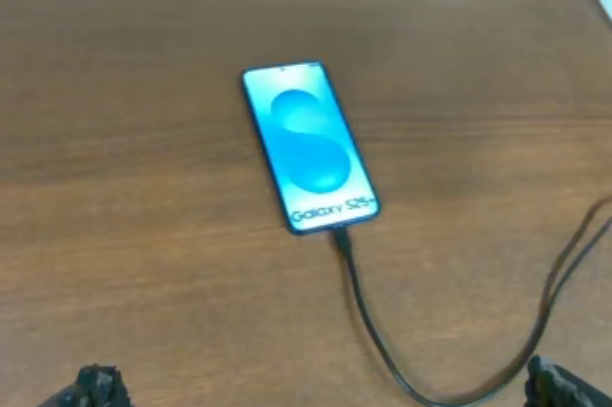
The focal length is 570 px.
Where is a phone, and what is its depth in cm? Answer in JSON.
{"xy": [326, 193], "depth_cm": 44.6}
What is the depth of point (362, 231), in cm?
44.6
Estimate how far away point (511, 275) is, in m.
0.458
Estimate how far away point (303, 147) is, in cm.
46.2
